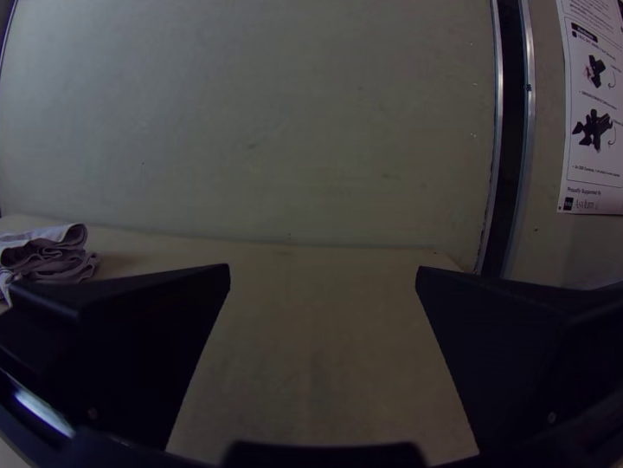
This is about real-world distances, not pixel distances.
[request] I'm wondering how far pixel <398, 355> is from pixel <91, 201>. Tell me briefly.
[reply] approx 28.6 in
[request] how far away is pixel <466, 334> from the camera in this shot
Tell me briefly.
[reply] 2.9 in, roughly.
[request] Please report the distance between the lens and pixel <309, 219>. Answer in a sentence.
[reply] The camera is 22.5 in from pixel <309, 219>.
